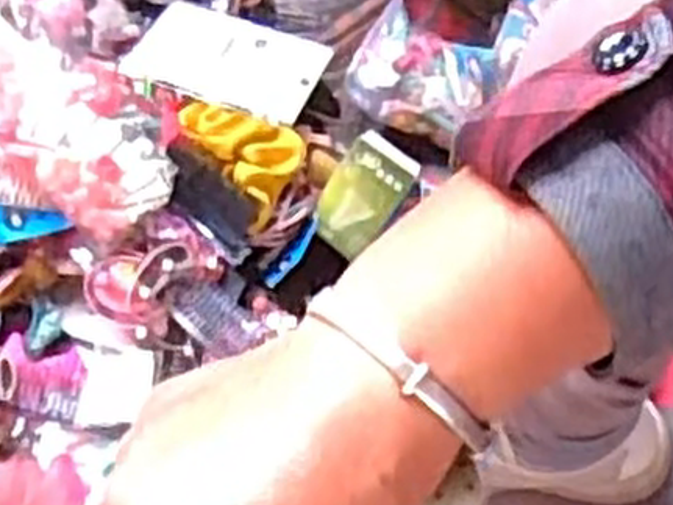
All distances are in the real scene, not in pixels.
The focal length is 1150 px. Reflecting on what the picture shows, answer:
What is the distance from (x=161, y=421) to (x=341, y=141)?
2.005ft

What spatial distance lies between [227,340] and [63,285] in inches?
6.01

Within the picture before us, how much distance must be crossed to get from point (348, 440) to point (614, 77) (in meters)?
0.123

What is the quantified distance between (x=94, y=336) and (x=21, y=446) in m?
0.095

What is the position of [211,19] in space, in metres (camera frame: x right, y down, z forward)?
(-0.103, -0.192, 0.938)

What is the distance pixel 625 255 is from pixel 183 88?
62.3cm

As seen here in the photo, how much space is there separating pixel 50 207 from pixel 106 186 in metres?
0.053

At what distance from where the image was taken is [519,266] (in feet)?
0.990

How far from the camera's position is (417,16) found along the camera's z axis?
3.238 ft

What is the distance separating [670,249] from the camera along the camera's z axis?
1.012 feet

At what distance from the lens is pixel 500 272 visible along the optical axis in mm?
302

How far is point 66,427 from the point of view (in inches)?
33.29

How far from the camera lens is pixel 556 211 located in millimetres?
302

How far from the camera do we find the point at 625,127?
0.312 m

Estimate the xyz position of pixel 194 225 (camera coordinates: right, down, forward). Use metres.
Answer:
(-0.104, -0.021, 0.864)

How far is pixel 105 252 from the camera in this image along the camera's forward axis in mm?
863

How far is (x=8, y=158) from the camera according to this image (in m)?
0.863

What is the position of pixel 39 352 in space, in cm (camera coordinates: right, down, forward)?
(-22.0, 7.2, 89.2)
